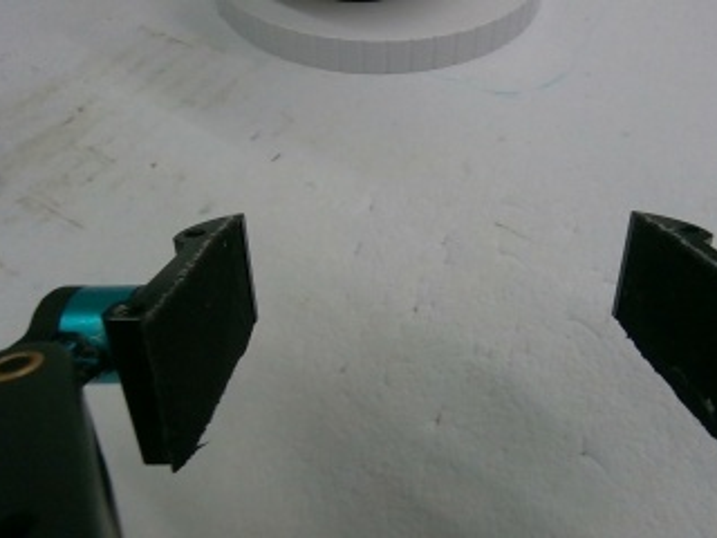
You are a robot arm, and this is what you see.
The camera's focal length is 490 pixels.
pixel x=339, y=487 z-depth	11.7 centimetres.
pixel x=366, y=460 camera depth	12.0 centimetres.
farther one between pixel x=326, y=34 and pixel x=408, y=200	Pixel x=326, y=34.
